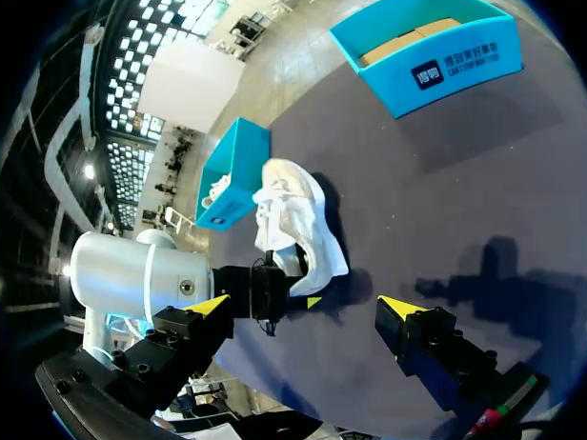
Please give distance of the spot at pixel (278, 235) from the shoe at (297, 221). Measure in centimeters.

That's roughly 4.0 cm.

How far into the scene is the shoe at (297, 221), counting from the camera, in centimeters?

It's about 33.6 cm away.

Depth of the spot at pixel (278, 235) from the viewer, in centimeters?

32.6 cm, roughly.

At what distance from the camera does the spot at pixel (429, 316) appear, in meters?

I'd estimate 0.066 m.

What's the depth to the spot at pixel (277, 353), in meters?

Approximately 0.460 m.

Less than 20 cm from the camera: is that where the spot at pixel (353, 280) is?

nope

